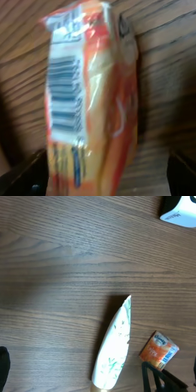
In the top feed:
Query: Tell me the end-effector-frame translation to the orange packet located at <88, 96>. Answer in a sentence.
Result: The orange packet located at <88, 96> is 0.6 cm to the left, 4.3 cm up and 1.6 cm back.
